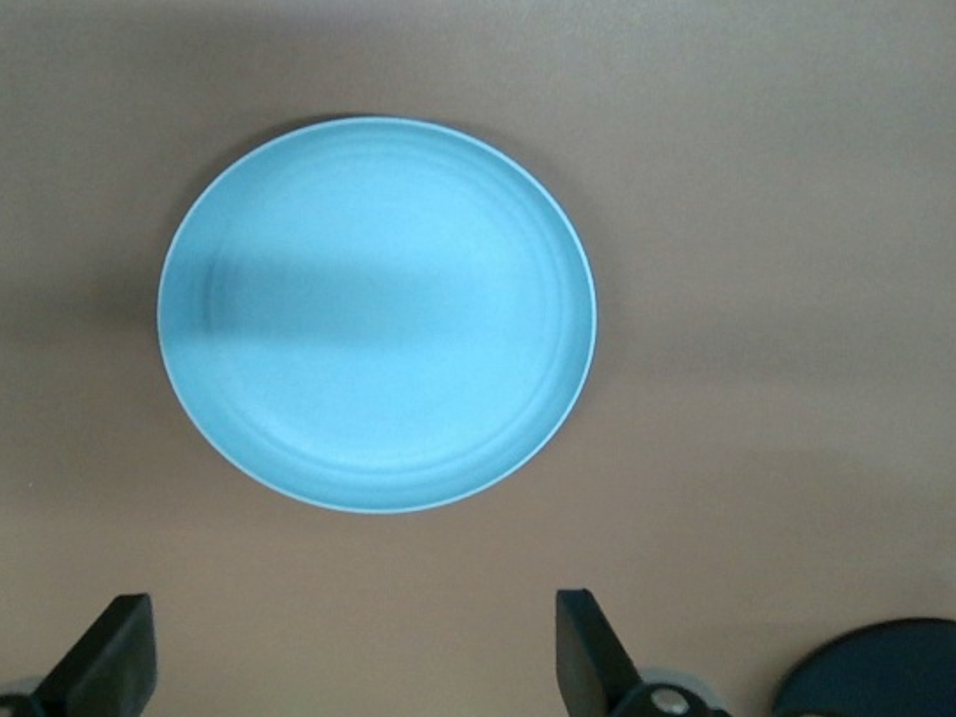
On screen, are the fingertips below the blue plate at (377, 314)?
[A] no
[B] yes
B

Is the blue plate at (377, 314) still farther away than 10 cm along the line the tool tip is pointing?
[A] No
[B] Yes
B

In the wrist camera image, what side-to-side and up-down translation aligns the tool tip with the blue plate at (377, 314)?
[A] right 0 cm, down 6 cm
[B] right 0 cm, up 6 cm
B

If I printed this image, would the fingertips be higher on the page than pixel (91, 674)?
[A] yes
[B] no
A

